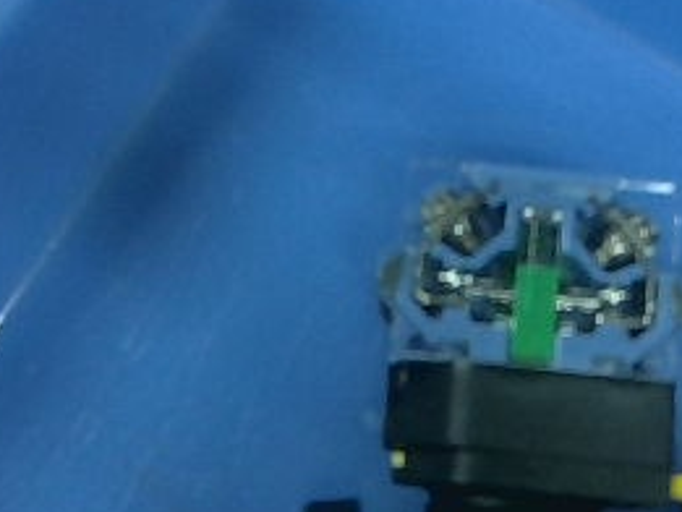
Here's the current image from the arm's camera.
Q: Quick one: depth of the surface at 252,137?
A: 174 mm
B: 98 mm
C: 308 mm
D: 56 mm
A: A
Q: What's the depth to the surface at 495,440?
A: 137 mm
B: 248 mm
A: A
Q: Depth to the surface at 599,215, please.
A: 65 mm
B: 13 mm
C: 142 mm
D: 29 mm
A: C
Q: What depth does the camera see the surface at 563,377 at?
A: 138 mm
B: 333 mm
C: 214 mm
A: A
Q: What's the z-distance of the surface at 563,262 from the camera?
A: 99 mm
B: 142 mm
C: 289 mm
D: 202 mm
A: B
